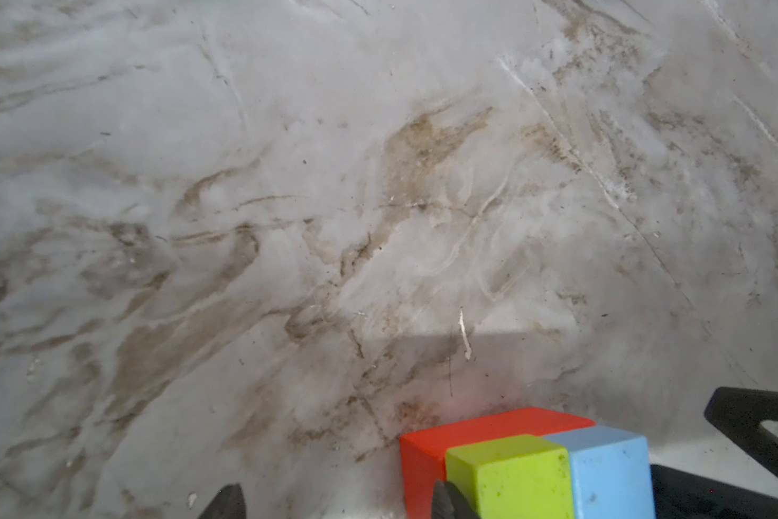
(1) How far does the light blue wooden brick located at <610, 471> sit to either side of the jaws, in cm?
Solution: 7.7 cm to the right
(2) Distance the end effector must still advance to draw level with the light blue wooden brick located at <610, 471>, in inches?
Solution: 0.3 in
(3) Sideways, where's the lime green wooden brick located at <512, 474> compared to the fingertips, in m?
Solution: 0.045 m to the right
